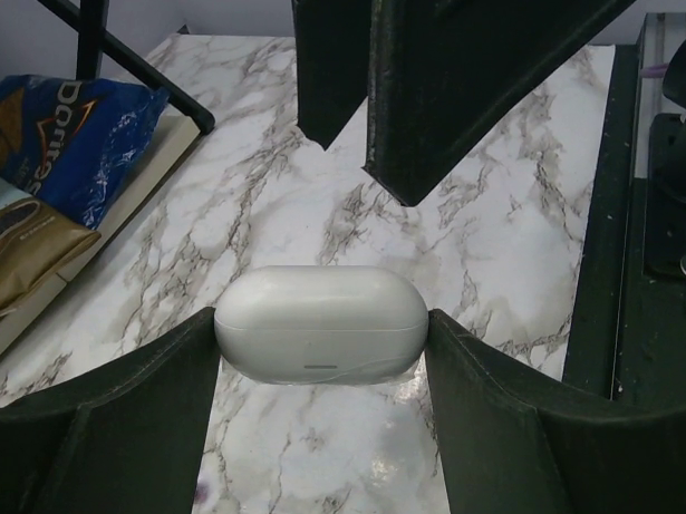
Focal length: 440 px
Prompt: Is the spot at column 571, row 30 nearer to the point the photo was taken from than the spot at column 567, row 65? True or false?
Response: True.

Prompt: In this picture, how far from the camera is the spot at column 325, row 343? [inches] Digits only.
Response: 5.0

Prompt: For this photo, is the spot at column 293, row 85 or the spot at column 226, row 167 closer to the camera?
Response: spot at column 226, row 167

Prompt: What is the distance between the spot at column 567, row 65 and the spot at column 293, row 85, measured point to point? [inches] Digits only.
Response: 13.4

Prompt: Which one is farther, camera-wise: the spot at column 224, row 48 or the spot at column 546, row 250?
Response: spot at column 224, row 48

